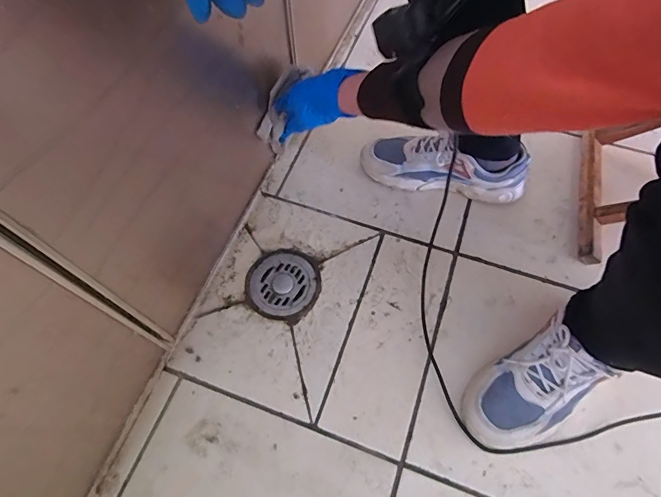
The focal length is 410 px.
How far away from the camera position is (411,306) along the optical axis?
595 mm

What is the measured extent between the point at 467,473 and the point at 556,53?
0.474 m

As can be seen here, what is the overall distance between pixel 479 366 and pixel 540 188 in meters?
0.350

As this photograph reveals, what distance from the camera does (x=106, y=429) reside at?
427 mm

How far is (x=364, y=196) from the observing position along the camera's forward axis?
2.258 feet

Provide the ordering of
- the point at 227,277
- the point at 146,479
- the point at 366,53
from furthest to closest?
the point at 366,53, the point at 227,277, the point at 146,479

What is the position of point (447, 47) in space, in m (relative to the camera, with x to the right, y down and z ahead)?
(0.098, -0.167, 0.337)

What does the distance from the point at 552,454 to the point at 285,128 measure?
53.8 cm

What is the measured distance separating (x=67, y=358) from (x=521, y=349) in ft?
1.609

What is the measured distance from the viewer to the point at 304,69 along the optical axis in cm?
54.1

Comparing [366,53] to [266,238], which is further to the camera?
[366,53]

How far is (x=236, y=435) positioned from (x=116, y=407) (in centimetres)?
15.8

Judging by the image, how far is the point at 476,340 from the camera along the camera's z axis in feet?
1.885

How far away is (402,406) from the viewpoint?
536 mm

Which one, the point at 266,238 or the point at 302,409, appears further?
the point at 266,238

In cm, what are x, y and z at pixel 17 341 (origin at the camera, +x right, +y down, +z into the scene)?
(-21.4, 6.3, 28.4)

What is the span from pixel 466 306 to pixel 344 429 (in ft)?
0.803

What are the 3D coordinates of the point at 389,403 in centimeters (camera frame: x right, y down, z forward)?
(7.8, 20.2, 53.9)

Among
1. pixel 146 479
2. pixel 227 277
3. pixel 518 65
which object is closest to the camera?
pixel 518 65

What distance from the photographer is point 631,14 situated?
182 mm

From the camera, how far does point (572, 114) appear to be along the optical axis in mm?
225

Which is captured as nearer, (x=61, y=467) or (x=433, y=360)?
(x=61, y=467)

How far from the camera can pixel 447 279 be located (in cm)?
62.0
